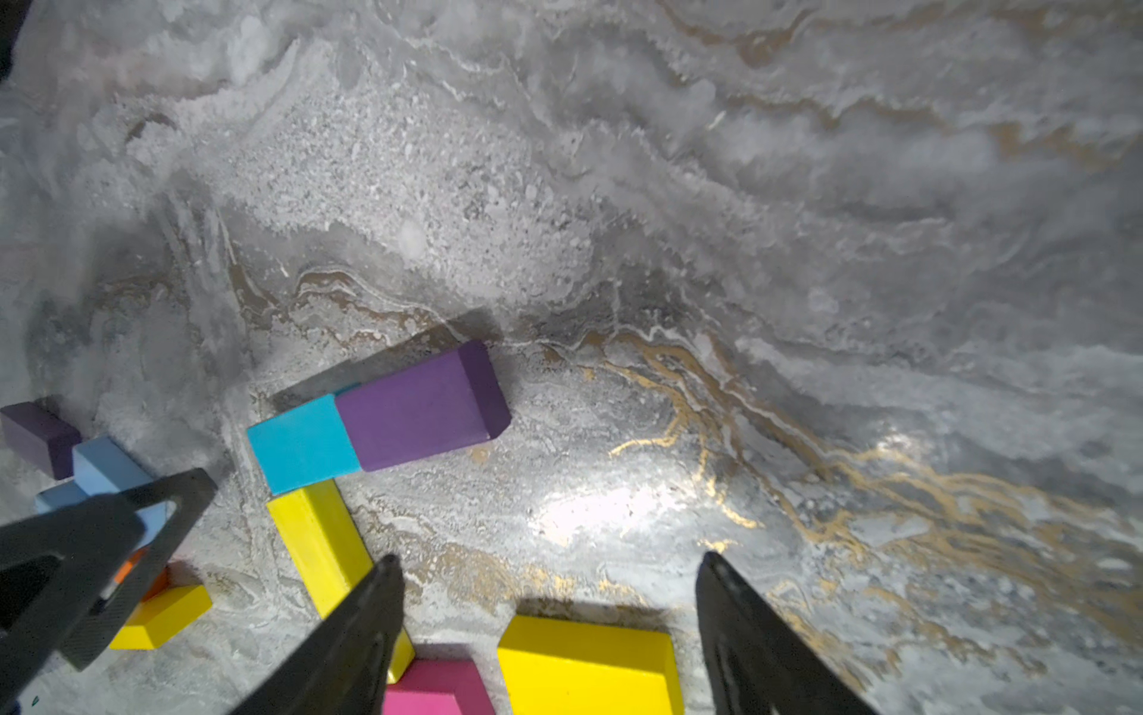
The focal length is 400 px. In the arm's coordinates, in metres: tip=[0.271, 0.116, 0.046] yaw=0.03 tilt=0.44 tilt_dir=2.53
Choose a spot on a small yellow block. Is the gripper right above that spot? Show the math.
Small yellow block: pixel (587, 667)
Spot straight below the gripper: (602, 487)
Error right in the picture ≈ -0.001 m
Error up in the picture ≈ -0.055 m
Picture right, in the arm's axes = (cos(yaw), sin(yaw)) = (cos(0.03), sin(0.03)) = (1.000, 0.030)
Picture up, in the arm's axes = (-sin(yaw), cos(yaw)) = (-0.030, 1.000)
Move = error right · picture right + error up · picture up = -0.001 · (1.000, 0.030) + (-0.055) · (-0.030, 1.000) = (0.001, -0.055) m
New position = tip + move = (0.271, 0.116) + (0.001, -0.055) = (0.272, 0.061) m
Distance to move = √(0.001² + (-0.055)²) = 0.055 m
Lined up (within 0.02 m)? 0.055 ≥ 0.02, so no
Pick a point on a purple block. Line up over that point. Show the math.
Purple block: pixel (421, 413)
Spot straight below the gripper: (602, 487)
Error right in the picture ≈ -0.059 m
Error up in the picture ≈ 0.022 m
Picture right, in the arm's axes = (cos(yaw), sin(yaw)) = (cos(0.03), sin(0.03)) = (1.000, 0.030)
Picture up, in the arm's axes = (-sin(yaw), cos(yaw)) = (-0.030, 1.000)
Move = error right · picture right + error up · picture up = -0.059 · (1.000, 0.030) + 0.022 · (-0.030, 1.000) = (-0.060, 0.020) m
New position = tip + move = (0.271, 0.116) + (-0.060, 0.020) = (0.211, 0.136) m
Distance to move = √((-0.060)² + 0.020²) = 0.063 m
Already lined up (within 0.02 m)? 0.063 ≥ 0.02, so no
